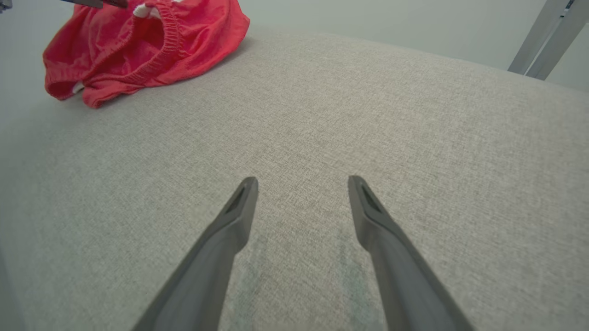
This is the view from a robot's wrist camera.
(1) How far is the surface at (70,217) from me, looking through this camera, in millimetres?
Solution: 174 millimetres
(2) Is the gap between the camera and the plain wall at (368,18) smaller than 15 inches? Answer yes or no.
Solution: No
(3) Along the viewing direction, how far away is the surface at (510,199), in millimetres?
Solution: 135 millimetres
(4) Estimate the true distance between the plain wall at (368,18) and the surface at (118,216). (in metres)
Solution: 0.686 metres
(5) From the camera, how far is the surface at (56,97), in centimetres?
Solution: 27.1 centimetres
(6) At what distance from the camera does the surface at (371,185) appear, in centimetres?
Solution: 15.2 centimetres
